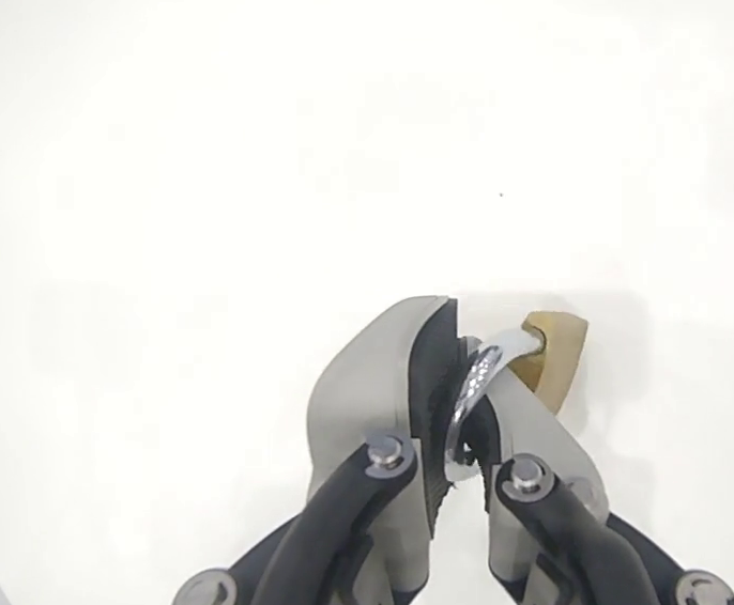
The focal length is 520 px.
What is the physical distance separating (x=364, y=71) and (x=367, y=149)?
0.027 m

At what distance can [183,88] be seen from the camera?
0.683 ft

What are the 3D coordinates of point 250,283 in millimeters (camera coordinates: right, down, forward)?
(-41, -6, 196)

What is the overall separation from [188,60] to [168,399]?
0.414ft

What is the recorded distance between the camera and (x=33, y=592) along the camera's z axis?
0.222 metres

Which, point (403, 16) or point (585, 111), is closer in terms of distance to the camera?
point (585, 111)

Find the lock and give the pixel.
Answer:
[559,353]

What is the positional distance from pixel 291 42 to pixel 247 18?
20 mm

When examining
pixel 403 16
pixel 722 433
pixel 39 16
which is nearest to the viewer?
pixel 722 433

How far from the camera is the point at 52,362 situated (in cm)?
22.1

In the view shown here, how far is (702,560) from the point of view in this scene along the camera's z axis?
14.3cm

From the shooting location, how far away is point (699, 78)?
149 millimetres

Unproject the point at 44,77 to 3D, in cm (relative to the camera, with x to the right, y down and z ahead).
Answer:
(-12.7, -8.9, 22.9)

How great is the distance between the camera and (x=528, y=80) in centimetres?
16.7

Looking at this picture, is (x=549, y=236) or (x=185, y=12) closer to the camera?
(x=549, y=236)

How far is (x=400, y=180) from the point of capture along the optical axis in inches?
7.07

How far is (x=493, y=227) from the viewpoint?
6.65 inches

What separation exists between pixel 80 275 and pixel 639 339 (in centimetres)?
20.9
